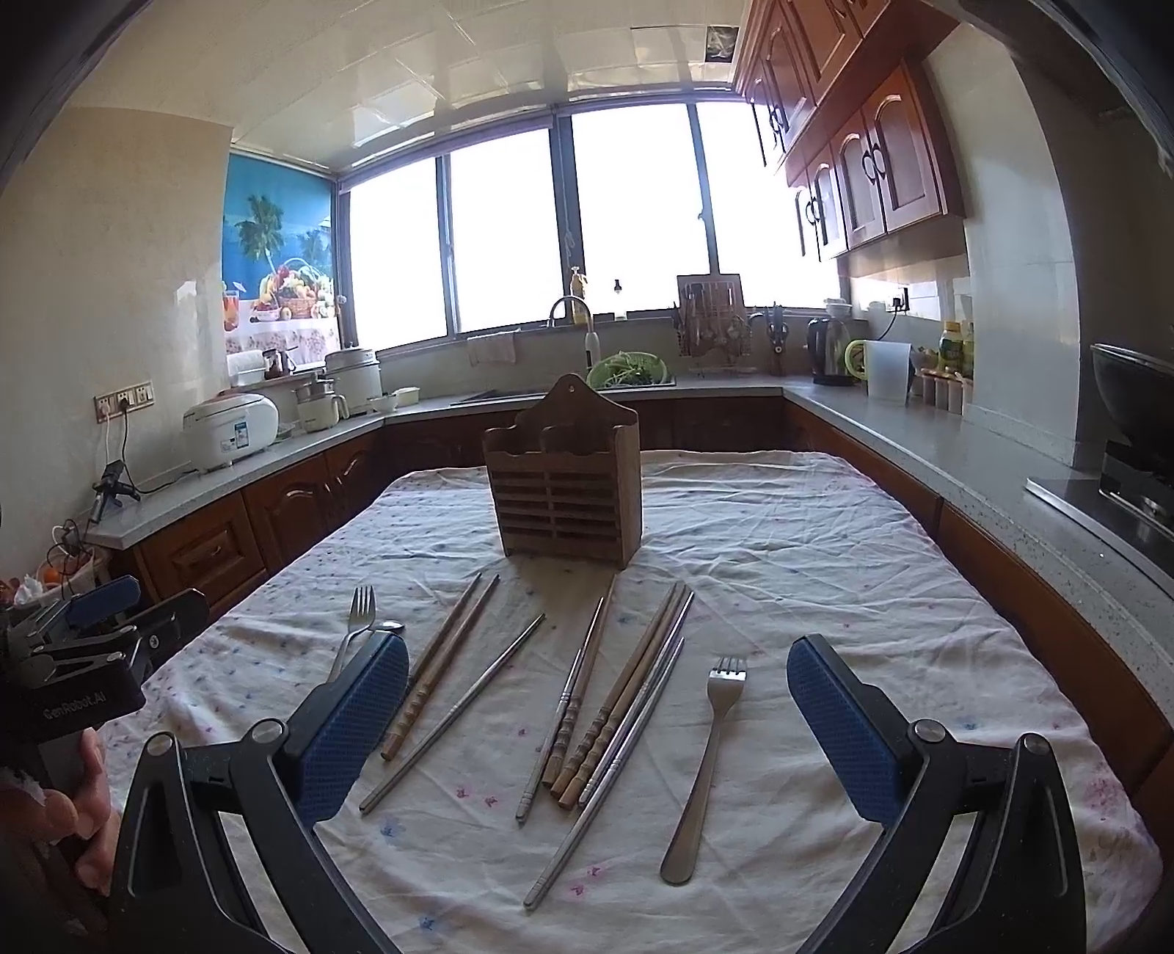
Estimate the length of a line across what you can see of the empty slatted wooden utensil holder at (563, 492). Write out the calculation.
Actual size: about 18.9 cm
Edge pixels: (560, 377), (564, 558)
Size in pixels = sqrt((564 - 560)^2 + (558 - 377)^2) = 181 px
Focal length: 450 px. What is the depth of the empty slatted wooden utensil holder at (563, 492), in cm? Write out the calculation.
Distance from the camera = focal length * actual size / size in pixels = 450 * 18.9 / 181 = 47.0 cm
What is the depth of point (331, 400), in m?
1.48
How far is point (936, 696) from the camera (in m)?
0.21
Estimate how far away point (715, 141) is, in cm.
160.3
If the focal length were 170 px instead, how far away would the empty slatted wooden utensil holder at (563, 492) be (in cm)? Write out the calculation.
Distance from the camera = focal length * actual size / size in pixels = 170 * 18.9 / 181 = 17.8 cm
